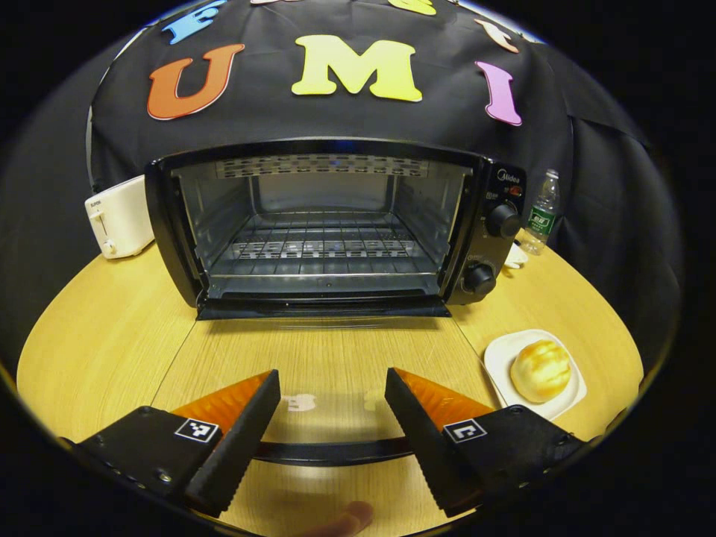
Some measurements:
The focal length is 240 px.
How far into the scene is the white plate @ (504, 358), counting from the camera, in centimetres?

19.7 cm

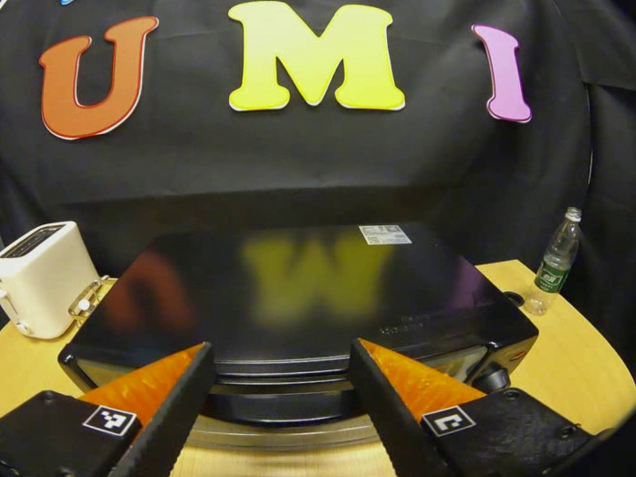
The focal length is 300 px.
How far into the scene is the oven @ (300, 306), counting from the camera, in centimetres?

18.4 cm

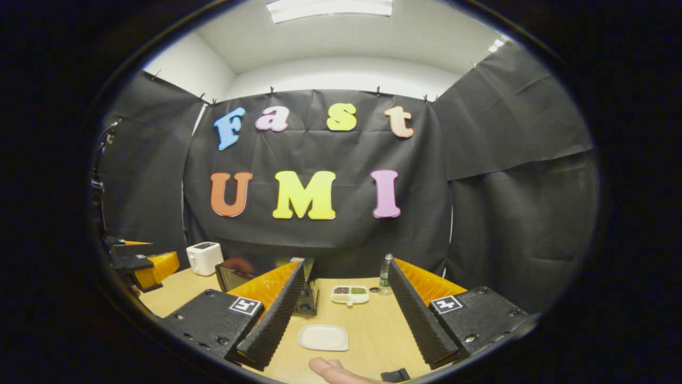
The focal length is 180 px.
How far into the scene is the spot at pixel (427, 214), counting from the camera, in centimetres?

95.7 cm

